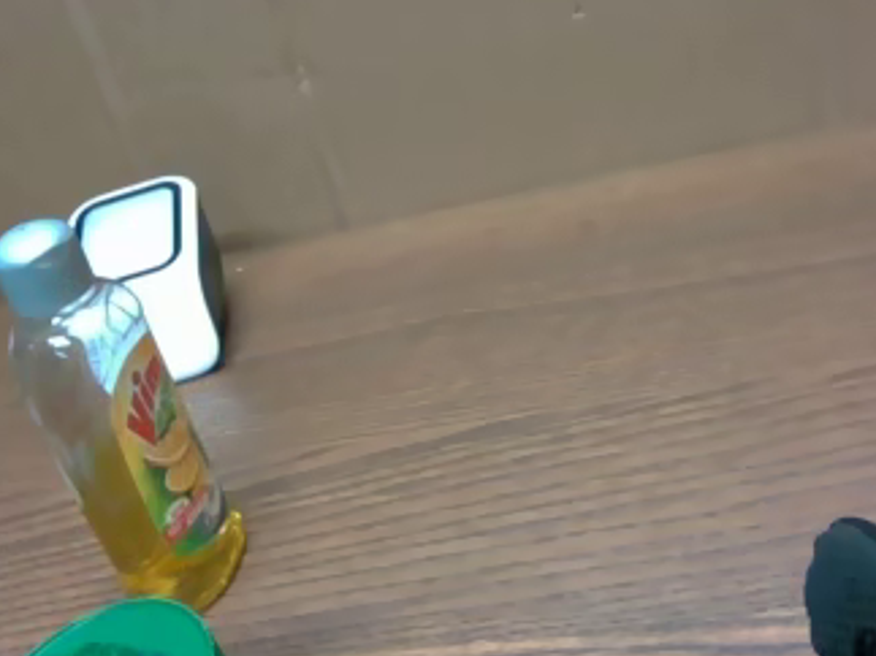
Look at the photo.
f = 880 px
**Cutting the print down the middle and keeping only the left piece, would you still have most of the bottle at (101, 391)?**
Yes

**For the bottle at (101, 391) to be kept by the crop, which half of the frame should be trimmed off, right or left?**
Right

